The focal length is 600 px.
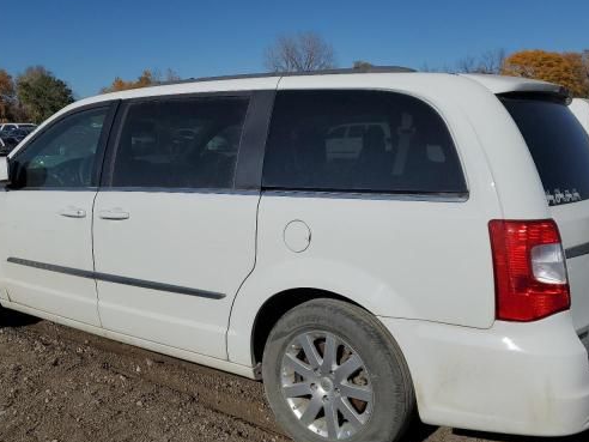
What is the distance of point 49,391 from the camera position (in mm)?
3643

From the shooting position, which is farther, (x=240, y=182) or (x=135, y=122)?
(x=135, y=122)

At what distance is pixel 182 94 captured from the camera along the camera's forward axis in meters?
3.53

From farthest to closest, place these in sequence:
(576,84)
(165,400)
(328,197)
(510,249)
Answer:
(576,84) → (165,400) → (328,197) → (510,249)

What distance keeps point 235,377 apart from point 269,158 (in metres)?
1.59

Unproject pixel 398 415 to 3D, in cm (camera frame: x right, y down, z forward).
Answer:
(45, 83, 260)

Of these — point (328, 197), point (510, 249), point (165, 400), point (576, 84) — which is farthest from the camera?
point (576, 84)

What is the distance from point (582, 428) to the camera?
2.41 meters

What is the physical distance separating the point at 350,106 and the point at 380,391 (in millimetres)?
1303

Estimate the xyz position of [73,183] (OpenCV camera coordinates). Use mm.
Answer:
(-1441, -243, 3922)

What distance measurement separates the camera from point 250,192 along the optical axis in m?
3.00

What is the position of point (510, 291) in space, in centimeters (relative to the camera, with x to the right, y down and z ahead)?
(83, 27, 233)

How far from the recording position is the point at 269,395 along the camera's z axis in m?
3.03

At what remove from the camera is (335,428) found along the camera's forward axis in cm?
282

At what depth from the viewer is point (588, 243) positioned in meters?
2.59

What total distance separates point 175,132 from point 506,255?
201cm

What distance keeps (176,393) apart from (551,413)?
2141mm

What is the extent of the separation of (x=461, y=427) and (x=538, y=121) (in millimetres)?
1397

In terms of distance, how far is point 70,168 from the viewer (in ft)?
13.1

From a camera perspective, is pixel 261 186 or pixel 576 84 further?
pixel 576 84

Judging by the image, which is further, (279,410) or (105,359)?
(105,359)

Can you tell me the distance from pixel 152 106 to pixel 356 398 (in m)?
2.09

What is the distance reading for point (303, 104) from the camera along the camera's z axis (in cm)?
298
